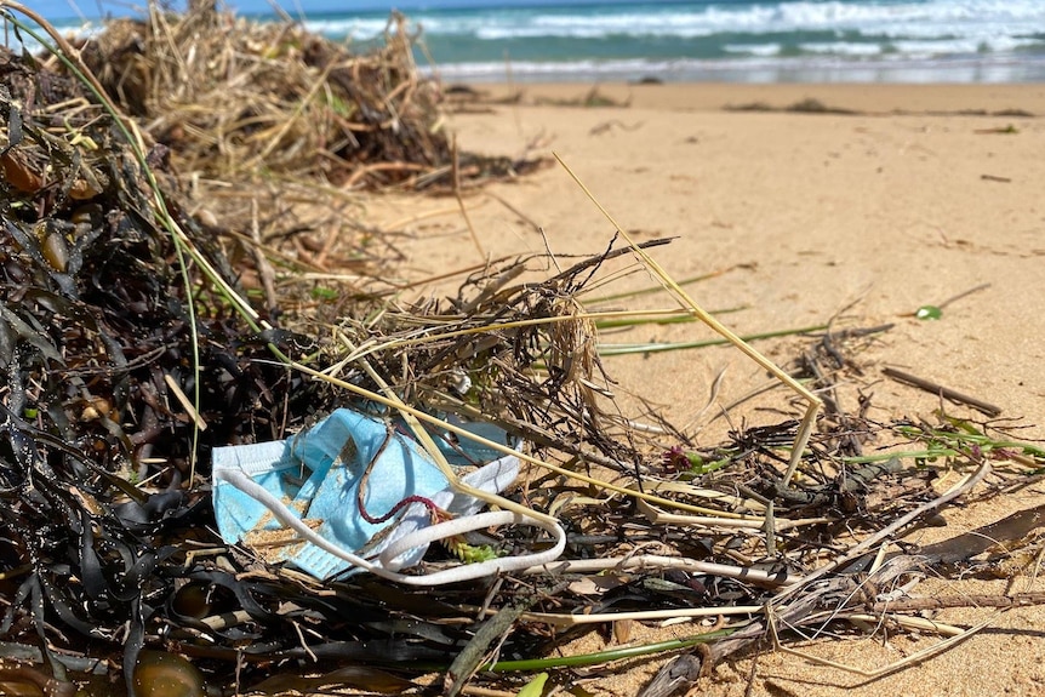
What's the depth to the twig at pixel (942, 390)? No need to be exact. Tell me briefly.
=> Close to 668 mm.
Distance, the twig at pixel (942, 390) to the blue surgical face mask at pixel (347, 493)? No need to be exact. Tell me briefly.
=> The distance is about 377 mm.
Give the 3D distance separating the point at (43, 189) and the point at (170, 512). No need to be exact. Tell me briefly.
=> Roughly 204 mm.
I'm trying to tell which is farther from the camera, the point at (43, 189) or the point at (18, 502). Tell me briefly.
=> The point at (43, 189), it's more distant.
